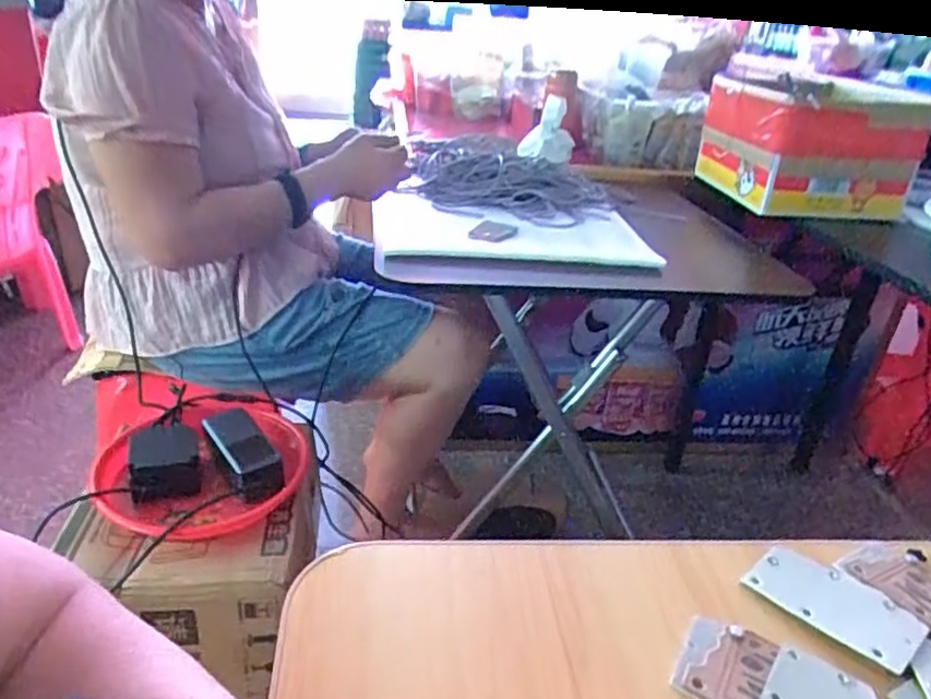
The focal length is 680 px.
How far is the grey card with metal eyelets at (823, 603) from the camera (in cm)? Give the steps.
Edges: (759, 558), (917, 651)
True span ~ 10.4 cm
Span in the image = sqrt((917 - 759)**2 + (651 - 558)**2) = 183 px
Distance from the camera = focal length * true span / span in the image = 680 * 10.4 / 183 = 38.6 cm
